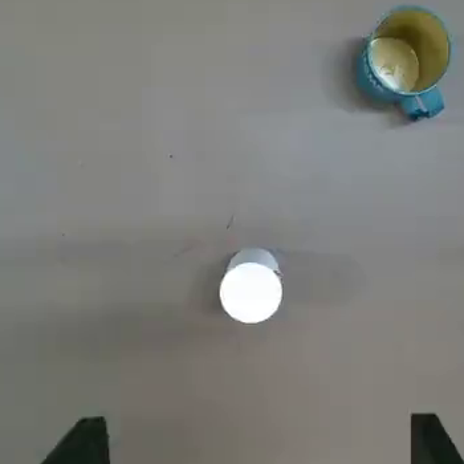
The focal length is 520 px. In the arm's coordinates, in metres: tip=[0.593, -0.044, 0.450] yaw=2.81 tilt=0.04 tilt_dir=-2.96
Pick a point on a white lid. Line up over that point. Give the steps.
White lid: pixel (251, 288)
Spot straight below the gripper: (271, 250)
Error right in the picture ≈ -0.020 m
Error up in the picture ≈ -0.023 m
Picture right, in the arm's axes = (cos(yaw), sin(yaw)) = (cos(2.81), sin(2.81)) = (-0.946, 0.326)
Picture up, in the arm's axes = (-sin(yaw), cos(yaw)) = (-0.326, -0.946)
Move = error right * picture right + error up * picture up = -0.020 * (-0.946, 0.326) + (-0.023) * (-0.326, -0.946) = (0.026, 0.015) m
New position = tip + move = (0.593, -0.044) + (0.026, 0.015) = (0.619, -0.029) m
Length of the move = sqrt(0.026^2 + 0.015^2) = 0.030 m
Already lined up (within 0.02 m)? 0.030 >= 0.02, so no
